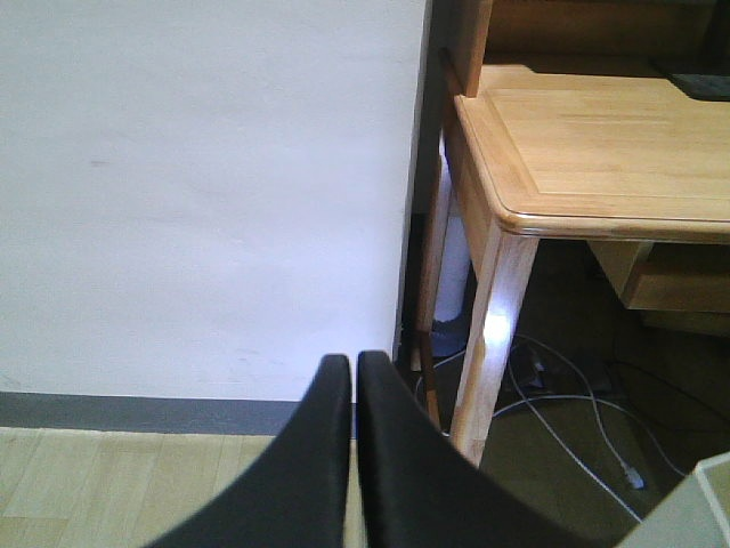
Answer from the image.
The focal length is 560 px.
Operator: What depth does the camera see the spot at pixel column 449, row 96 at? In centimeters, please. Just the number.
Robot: 82.0
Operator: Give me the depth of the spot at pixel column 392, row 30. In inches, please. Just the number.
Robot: 28.4
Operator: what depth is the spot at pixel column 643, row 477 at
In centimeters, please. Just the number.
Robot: 117.1
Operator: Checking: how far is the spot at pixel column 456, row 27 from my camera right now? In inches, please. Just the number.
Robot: 32.3
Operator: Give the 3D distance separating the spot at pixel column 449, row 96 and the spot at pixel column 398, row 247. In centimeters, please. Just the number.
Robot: 24.9
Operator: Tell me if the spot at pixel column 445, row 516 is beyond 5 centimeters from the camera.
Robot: yes
